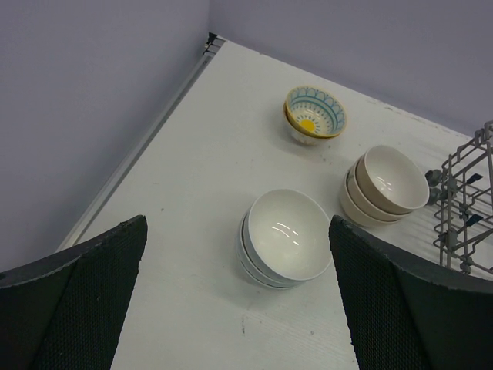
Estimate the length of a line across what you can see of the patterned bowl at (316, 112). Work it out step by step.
Real size ≈ 12.1 cm
Edges: (287, 98), (344, 127)
Size in pixels = √((344 - 287)² + (127 - 98)²) = 64 px
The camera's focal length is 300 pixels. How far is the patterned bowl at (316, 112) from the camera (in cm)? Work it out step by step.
Depth = focal length × real size / size in pixels = 300 × 12.1 / 64 = 56.7 cm
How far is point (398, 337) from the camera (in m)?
0.082
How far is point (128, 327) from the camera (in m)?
0.380
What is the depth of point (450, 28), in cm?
56.2
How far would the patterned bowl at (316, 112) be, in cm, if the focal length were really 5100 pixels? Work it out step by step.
Depth = focal length × real size / size in pixels = 5100 × 12.1 / 64 = 964.2 cm
